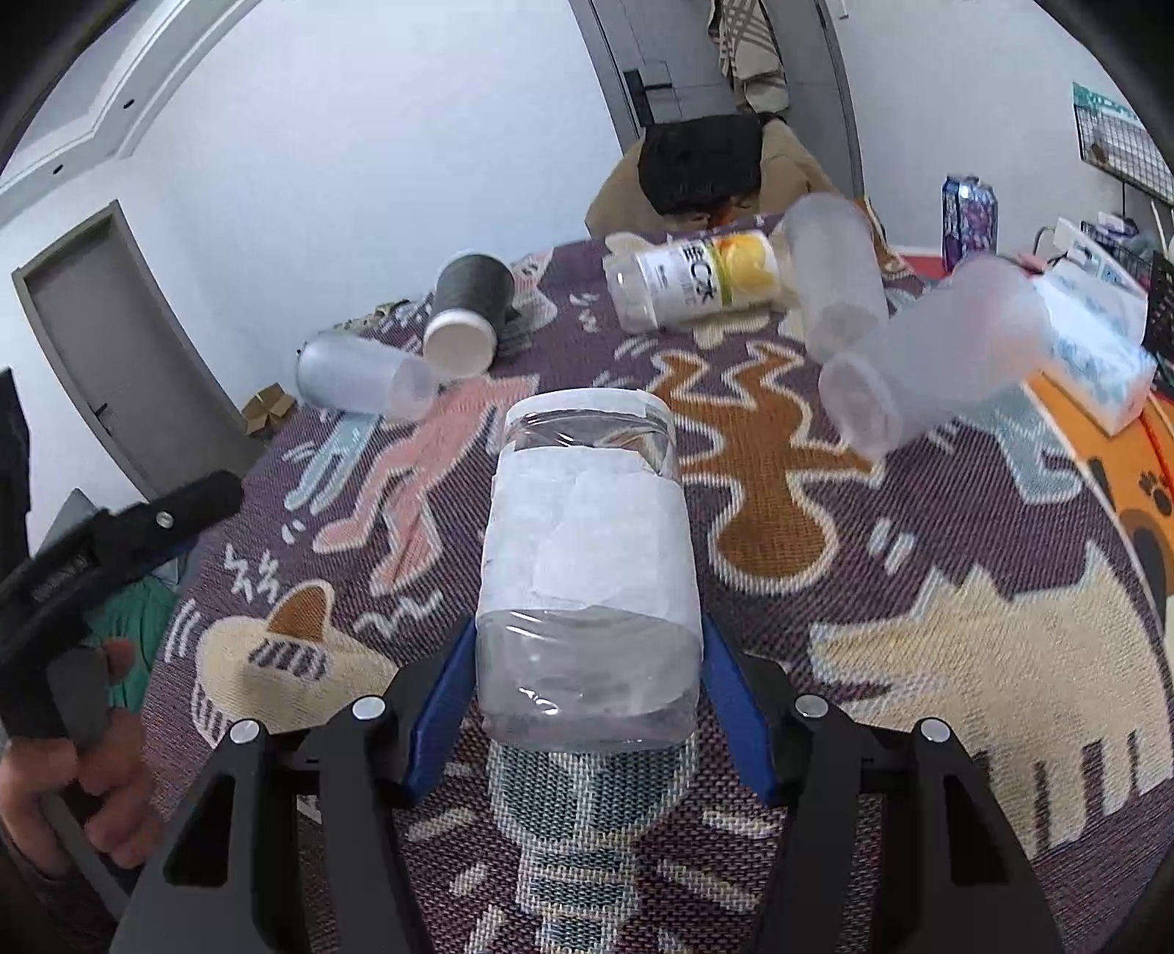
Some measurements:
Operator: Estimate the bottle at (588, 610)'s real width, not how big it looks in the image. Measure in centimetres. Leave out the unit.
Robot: 5.5
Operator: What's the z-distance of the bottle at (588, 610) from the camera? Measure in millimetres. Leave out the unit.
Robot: 101
